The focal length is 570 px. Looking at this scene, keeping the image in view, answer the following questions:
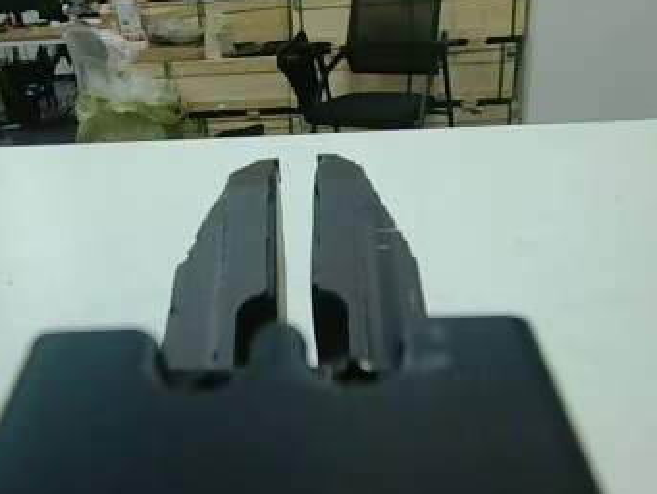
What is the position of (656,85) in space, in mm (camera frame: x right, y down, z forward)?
(1333, -659, 2358)

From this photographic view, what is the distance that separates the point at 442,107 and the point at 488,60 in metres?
0.313

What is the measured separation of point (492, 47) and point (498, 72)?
0.377 ft

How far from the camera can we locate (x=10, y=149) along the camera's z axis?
0.694m

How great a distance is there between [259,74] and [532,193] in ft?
7.205

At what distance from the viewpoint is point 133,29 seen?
8.343ft

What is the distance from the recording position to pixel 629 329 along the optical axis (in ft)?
0.957

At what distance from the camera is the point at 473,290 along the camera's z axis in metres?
0.333

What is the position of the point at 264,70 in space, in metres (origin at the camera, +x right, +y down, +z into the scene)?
(-0.281, -0.782, 2.468)

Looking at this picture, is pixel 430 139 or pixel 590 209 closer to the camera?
pixel 590 209

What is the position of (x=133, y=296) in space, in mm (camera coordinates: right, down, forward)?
(-118, 30, 344)

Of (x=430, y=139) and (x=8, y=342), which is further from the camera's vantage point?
(x=430, y=139)

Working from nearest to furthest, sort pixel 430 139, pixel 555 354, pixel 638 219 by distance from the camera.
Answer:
pixel 555 354, pixel 638 219, pixel 430 139

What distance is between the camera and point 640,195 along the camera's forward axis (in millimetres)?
448

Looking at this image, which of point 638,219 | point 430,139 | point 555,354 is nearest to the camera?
point 555,354

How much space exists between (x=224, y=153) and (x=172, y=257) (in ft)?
0.878

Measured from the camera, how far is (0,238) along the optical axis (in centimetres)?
44.0

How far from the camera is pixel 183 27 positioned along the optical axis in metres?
2.533

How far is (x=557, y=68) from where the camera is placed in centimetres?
236.8

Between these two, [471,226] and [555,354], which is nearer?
[555,354]

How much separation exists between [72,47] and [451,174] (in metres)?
2.377

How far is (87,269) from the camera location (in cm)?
38.2

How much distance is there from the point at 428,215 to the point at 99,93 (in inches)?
92.29
